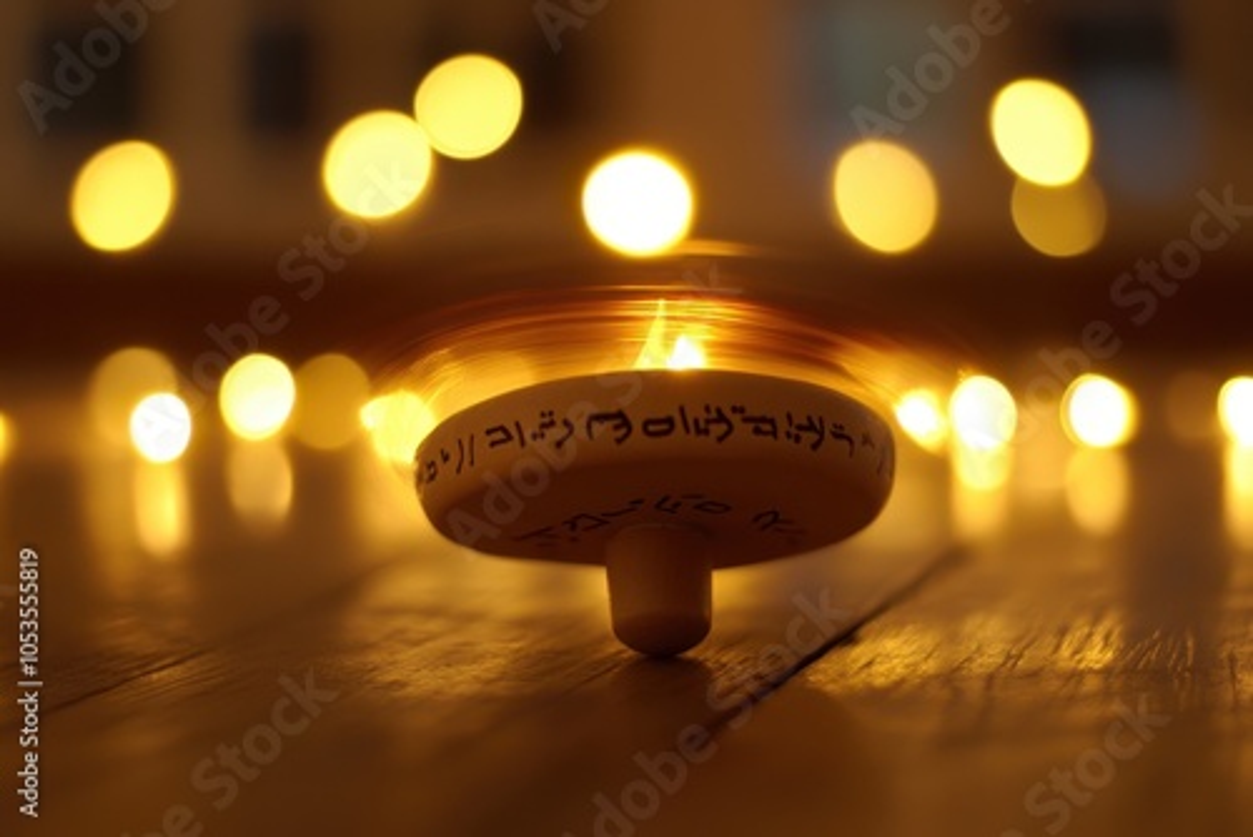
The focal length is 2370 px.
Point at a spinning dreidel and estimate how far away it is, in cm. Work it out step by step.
Location: (660, 454)
Edges: (419, 479), (890, 434)
Size in pixels = √((890 − 419)² + (479 − 434)²) = 473 px
Physical size ≈ 4.4 cm
Distance from the camera = focal length × physical size / size in pixels = 2370 × 4.4 / 473 = 22.0 cm
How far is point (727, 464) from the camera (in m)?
0.214
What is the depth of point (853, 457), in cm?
22.0
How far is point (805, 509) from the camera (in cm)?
22.6
